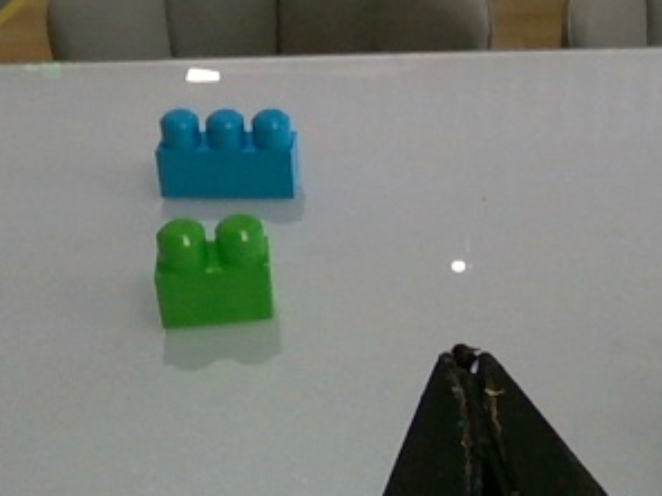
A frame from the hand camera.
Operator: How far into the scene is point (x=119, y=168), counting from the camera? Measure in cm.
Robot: 68.1 centimeters
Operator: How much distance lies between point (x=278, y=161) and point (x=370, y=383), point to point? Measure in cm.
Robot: 19.7 centimeters
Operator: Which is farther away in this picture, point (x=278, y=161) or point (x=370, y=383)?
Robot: point (x=278, y=161)
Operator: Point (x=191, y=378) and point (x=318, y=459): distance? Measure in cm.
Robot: 9.1 centimeters
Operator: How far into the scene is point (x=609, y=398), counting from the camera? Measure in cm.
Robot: 46.1 centimeters
